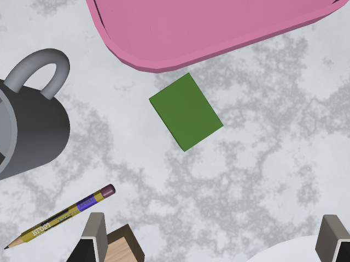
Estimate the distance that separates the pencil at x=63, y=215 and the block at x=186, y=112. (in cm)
about 14.2 centimeters
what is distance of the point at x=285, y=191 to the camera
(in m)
about 0.293 meters
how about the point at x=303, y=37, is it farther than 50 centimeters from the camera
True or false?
false
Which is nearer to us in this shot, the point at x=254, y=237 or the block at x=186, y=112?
the block at x=186, y=112
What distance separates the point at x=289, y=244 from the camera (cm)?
about 27.5 centimeters
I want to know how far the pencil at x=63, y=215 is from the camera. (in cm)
about 27.5 centimeters
